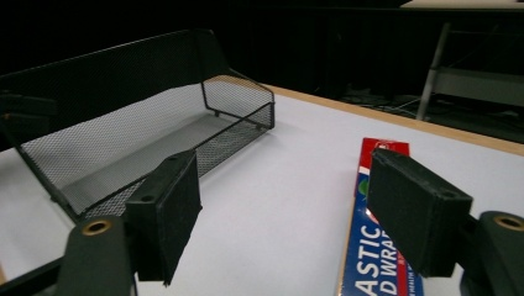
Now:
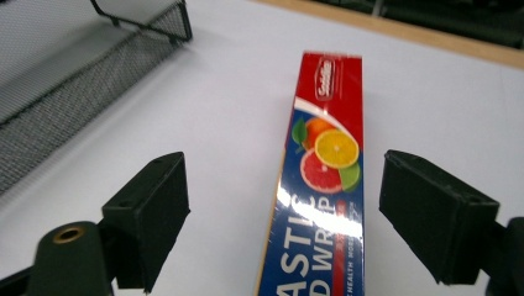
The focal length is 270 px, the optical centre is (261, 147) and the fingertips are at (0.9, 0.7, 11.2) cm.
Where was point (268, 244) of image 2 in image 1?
[347, 254]
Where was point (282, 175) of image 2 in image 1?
[353, 213]
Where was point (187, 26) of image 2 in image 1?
[272, 119]
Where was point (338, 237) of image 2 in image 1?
[399, 255]
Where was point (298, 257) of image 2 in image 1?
[369, 265]
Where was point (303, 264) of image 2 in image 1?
[374, 270]
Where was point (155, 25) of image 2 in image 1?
[248, 117]
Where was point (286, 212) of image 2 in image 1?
[358, 236]
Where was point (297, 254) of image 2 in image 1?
[369, 263]
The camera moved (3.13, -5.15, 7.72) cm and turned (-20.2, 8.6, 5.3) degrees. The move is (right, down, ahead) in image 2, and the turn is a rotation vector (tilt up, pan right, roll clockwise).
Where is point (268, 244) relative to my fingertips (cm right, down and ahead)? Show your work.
In image 1: (347, 254)
Lens distortion: small
Corrected for the turn = (347, 254) rotated by (20.2, -8.6, -5.3) degrees = (304, 146)
Shift in y = 146 − 244 = -98 px
Pixels from centre = 146 − 147 = -1 px
Depth = (focal length × move down − pixels from centre × move ahead) / shift = (270 × (-5.15) − (-1) × 7.72) / (-98) = (-1390.5 − (-7.72)) / (-98) = -1382.78 / (-98) = 14.1 cm
Right of the camera = (x − centre x) × depth / focal length = (268 − 261) × 14.1 / 270 = 0.4 cm
Down from the camera = (y − centre y) × depth / focal length = (244 − 147) × 14.1 / 270 = 5.1 cm
Offset = (right, down, depth) − fingertips = (0.4, 5.1, 14.1) − (0.9, 0.7, 11.2) = (-0.5, 4.4, 2.9) cm
Between the fingers? no
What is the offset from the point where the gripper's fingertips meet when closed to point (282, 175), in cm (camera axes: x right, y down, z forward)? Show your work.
In image 1: (353, 213)
Lens distortion: small
Corrected for the turn = (353, 213) rotated by (20.2, -8.6, -5.3) degrees = (309, 109)
Shift in y = 109 − 175 = -66 px
Pixels from centre = 109 − 147 = -38 px
Depth = (focal length × move down − pixels from centre × move ahead) / shift = (270 × (-5.15) − (-38) × 7.72) / (-66) = (-1390.5 − (-293.36)) / (-66) = -1097.14 / (-66) = 16.6 cm
Right of the camera = (x − centre x) × depth / focal length = (282 − 261) × 16.6 / 270 = 1.3 cm
Down from the camera = (y − centre y) × depth / focal length = (175 − 147) × 16.6 / 270 = 1.7 cm
Offset = (right, down, depth) − fingertips = (1.3, 1.7, 16.6) − (0.9, 0.7, 11.2) = (0.4, 1.0, 5.4) cm
Between the fingers? no
